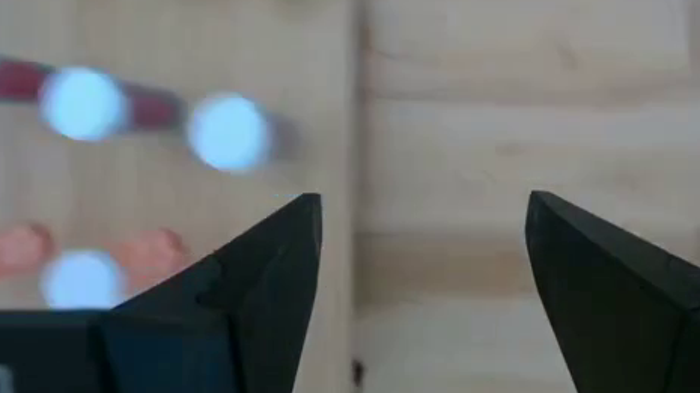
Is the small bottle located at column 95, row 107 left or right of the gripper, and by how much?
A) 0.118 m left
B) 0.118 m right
A)

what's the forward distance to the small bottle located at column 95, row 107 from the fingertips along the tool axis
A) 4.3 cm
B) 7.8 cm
B)

